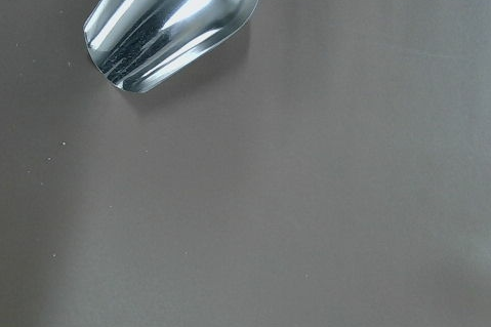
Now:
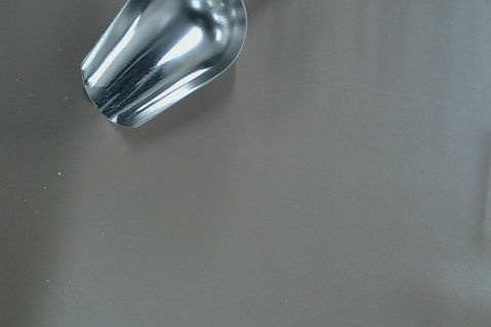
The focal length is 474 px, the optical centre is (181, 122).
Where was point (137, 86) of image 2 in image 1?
[144, 49]
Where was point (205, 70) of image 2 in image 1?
[217, 30]
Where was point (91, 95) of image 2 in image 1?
[95, 60]
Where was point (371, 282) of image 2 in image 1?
[397, 255]
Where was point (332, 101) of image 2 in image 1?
[355, 63]
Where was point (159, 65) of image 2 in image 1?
[167, 26]
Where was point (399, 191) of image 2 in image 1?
[427, 158]
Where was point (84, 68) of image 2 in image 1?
[87, 30]
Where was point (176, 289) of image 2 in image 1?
[189, 263]
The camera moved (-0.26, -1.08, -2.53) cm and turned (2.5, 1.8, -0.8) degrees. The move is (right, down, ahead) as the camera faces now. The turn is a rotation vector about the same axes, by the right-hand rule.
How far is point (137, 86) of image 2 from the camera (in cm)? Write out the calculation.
Match in image 1: (144, 49)
Lens distortion: small
Corrected for the turn = (144, 49) rotated by (-2.5, -1.8, 0.8) degrees = (130, 69)
Shift in y = 69 - 86 = -17 px
Pixels from centre = 69 - 122 = -53 px
Depth = (focal length * move down - pixels from centre * move ahead) / shift = (474 * (-1.08) - (-53) * (-2.53)) / (-17) = (-511.92 - 134.09) / (-17) = -646.01 / (-17) = 38.0 cm
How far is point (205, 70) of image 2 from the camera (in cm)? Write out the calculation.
Match in image 1: (217, 30)
Lens distortion: small
Corrected for the turn = (217, 30) rotated by (-2.5, -1.8, 0.8) degrees = (203, 52)
Shift in y = 52 - 70 = -18 px
Pixels from centre = 52 - 122 = -70 px
Depth = (focal length * move down - pixels from centre * move ahead) / shift = (474 * (-1.08) - (-70) * (-2.53)) / (-18) = (-511.92 - 177.1) / (-18) = -689.02 / (-18) = 38.3 cm
